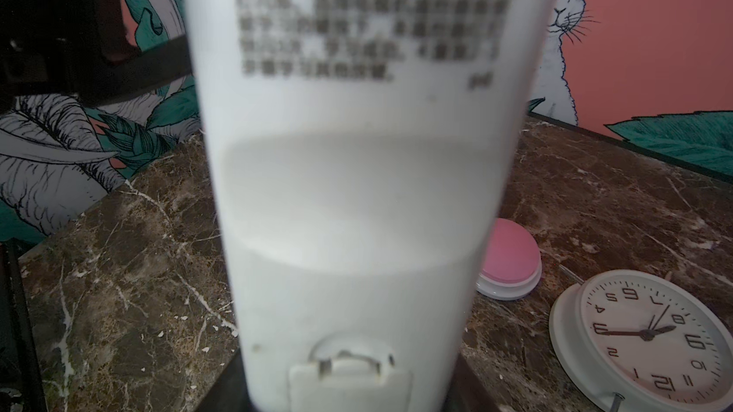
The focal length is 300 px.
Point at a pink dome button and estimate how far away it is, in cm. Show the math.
Pixel: (511, 269)
Edges: (503, 299), (523, 227)
Apparent size = sqrt((523 - 503)^2 + (299 - 227)^2) = 75 px
Physical size: about 7.7 cm
Distance = focal length * physical size / apparent size = 300 * 7.7 / 75 = 30.8 cm
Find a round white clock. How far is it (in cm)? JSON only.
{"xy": [642, 344], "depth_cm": 24.1}
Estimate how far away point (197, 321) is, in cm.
37.0
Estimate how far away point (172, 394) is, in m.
0.07
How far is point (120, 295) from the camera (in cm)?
41.3
